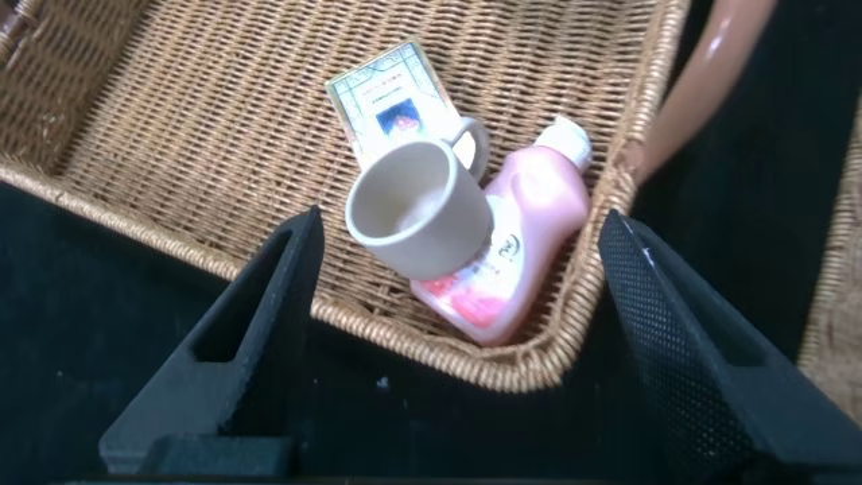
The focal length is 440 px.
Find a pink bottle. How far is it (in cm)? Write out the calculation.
Position in the image: (482, 297)
Endpoints: (451, 321), (589, 142)
Size in pixels = sqrt((589 - 451)**2 + (321 - 142)**2) = 226 px
Actual size ~ 10.1 cm
Distance = focal length * actual size / size in pixels = 440 * 10.1 / 226 = 19.7 cm
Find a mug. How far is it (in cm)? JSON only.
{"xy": [428, 217], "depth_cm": 16.7}
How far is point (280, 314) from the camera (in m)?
0.090
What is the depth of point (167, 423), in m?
0.067
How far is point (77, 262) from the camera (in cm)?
29.7
